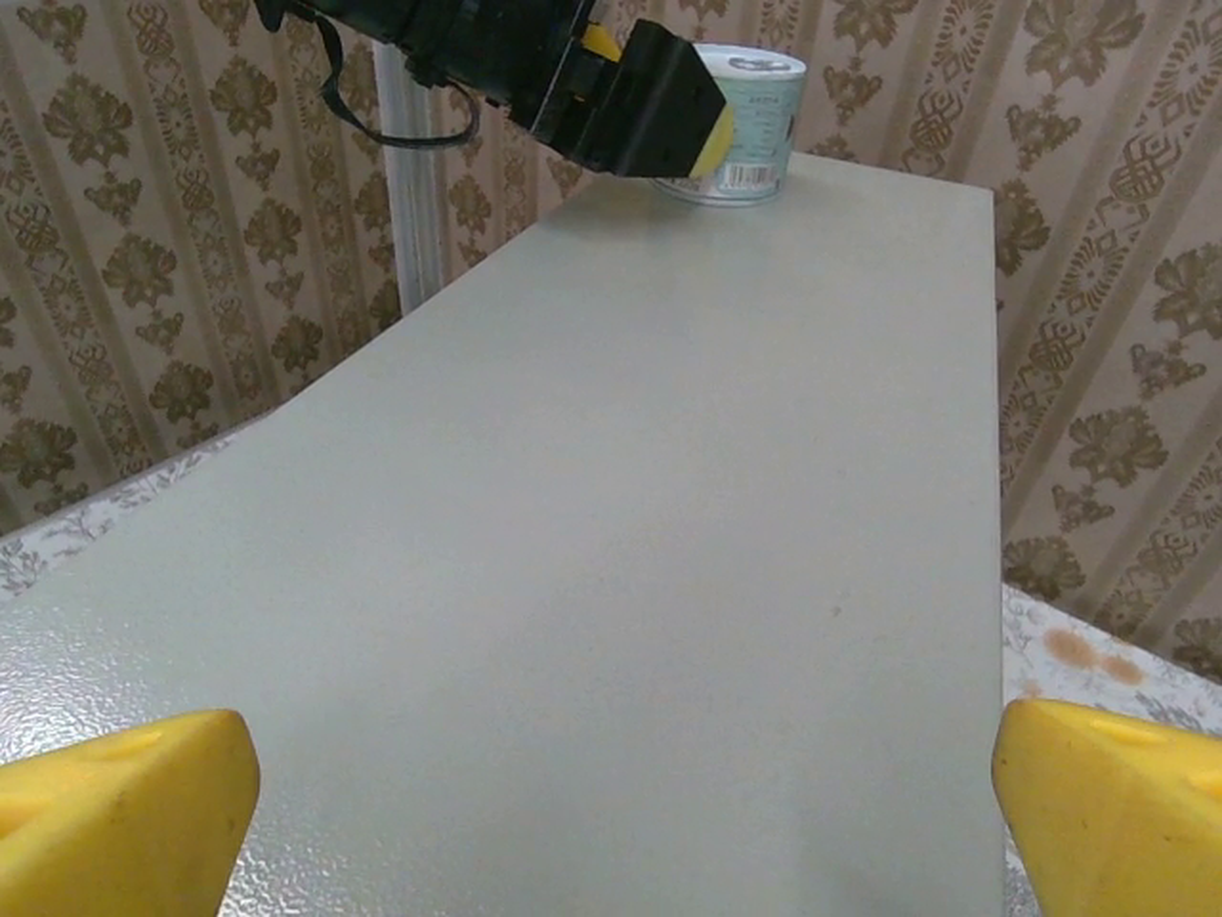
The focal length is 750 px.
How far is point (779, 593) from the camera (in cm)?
18.1
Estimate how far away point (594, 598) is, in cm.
17.5
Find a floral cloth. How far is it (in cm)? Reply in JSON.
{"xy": [1058, 658], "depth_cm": 61.4}
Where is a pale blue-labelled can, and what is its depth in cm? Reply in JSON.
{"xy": [760, 81], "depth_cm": 35.2}
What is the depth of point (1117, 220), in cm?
51.4
